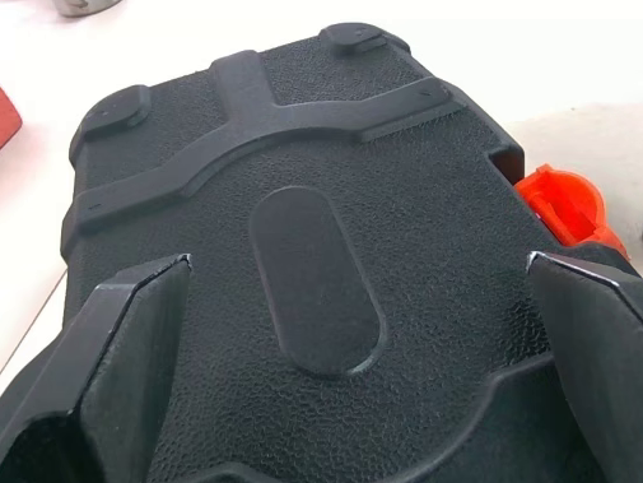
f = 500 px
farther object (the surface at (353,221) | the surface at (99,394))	the surface at (353,221)
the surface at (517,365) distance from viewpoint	3.9 inches
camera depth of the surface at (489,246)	4.7 inches
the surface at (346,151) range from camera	6.1 inches
